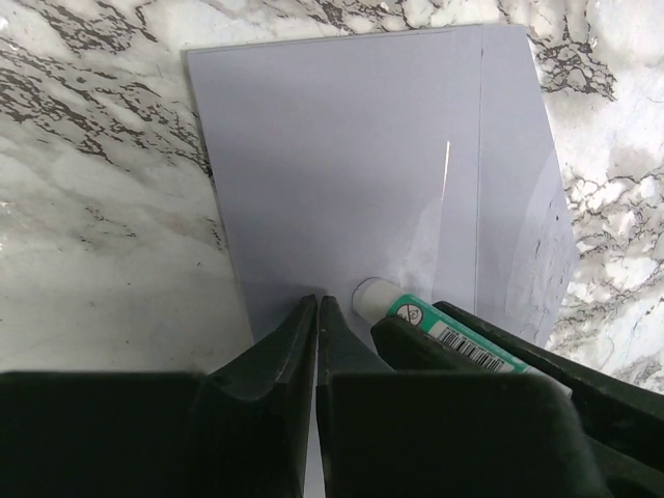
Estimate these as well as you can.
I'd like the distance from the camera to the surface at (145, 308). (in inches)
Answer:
In this image, the depth of the surface at (145, 308) is roughly 4.9 inches.
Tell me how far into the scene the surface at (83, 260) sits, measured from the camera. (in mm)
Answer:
In this image, the depth of the surface at (83, 260) is roughly 111 millimeters.
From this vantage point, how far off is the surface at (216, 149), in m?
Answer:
The camera sees the surface at (216, 149) at a depth of 0.119 meters.
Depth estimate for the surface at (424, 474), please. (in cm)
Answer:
In this image, the depth of the surface at (424, 474) is roughly 2.8 centimeters.
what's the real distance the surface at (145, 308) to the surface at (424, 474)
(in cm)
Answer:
The estimated distance from the surface at (424, 474) to the surface at (145, 308) is 11.5 centimeters.
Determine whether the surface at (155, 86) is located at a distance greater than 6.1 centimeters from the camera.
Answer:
yep
